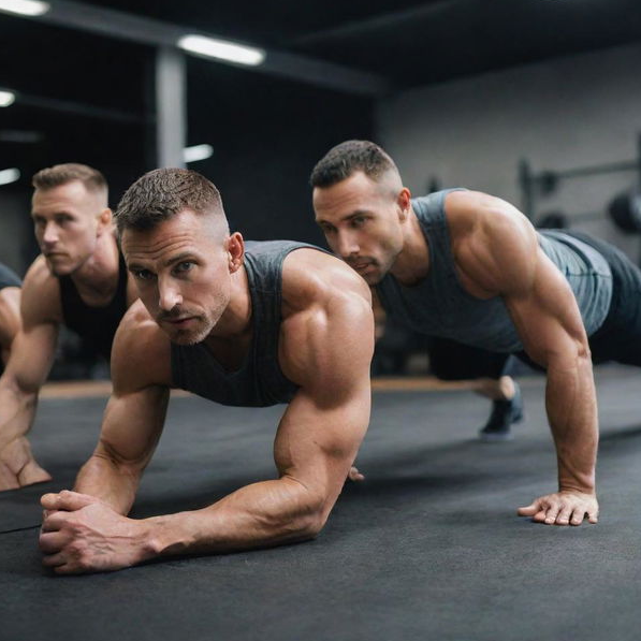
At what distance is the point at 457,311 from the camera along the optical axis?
2345 mm

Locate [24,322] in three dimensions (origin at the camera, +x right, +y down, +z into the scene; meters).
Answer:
(-0.88, 0.01, 2.51)

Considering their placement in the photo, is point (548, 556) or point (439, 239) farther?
point (439, 239)

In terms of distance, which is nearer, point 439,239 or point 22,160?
point 439,239

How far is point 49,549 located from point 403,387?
4.55 m

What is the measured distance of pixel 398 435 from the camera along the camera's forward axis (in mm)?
3410

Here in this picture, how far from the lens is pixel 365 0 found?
6.10 m

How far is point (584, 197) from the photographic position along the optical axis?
7.20 meters

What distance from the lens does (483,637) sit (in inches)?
45.4

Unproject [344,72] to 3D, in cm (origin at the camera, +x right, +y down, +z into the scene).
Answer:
(22, -236, 801)

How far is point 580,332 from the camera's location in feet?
6.50

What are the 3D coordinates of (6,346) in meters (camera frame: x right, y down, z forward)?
(-1.07, 0.09, 2.87)

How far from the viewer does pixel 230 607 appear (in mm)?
1293

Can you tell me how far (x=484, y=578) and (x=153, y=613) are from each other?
55 cm

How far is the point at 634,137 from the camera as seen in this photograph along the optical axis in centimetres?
697

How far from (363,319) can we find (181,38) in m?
5.52

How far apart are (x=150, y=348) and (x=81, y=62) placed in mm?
5906

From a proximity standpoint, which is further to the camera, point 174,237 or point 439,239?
point 439,239

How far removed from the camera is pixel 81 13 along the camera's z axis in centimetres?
601

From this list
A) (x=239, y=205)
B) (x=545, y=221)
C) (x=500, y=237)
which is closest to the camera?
(x=500, y=237)

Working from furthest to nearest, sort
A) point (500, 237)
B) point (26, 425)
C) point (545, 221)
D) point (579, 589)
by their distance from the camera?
point (545, 221), point (26, 425), point (500, 237), point (579, 589)

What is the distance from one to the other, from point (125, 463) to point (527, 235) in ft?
3.58

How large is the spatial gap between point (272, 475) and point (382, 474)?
0.34m
